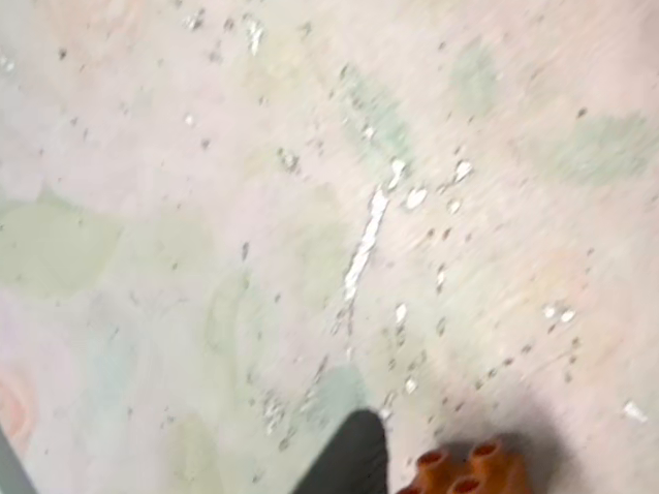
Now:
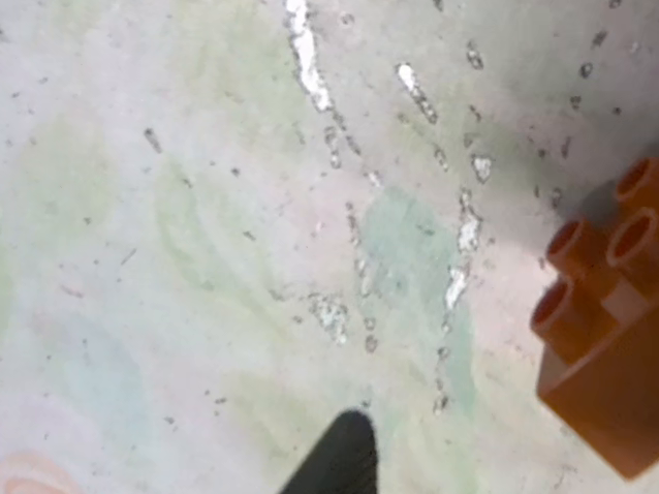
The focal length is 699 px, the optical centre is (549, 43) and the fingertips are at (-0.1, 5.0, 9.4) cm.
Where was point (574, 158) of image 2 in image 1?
[460, 415]
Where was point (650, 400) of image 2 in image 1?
out of view
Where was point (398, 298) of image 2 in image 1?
[317, 427]
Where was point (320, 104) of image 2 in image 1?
[347, 296]
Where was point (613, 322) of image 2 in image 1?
out of view
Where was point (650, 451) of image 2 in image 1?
out of view
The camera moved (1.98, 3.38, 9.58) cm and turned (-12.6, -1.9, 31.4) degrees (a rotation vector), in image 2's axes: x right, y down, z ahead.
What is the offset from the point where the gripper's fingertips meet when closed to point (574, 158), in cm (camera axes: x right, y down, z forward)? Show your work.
In image 1: (460, 415)
Lens distortion: small, but non-square pixels can throw off triangulation
Estimated depth ≈ 11.9 cm
Right of the camera ≈ 0.4 cm
Down from the camera ≈ 1.8 cm
Offset = (right, down, depth) − fingertips = (0.4, 1.8, 11.9) − (-0.1, 5.0, 9.4) = (0.5, -3.2, 2.5) cm
Between the fingers? no
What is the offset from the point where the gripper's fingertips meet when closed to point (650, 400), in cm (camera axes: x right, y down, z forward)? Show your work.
In image 1: out of view, so can't triangulate
Estimated depth ≈ 9.4 cm
Right of the camera ≈ 1.3 cm
Down from the camera ≈ 4.5 cm
Offset = (right, down, depth) − fingertips = (1.3, 4.5, 9.4) − (-0.1, 5.0, 9.4) = (1.4, -0.5, 0.0) cm
Between the fingers? yes
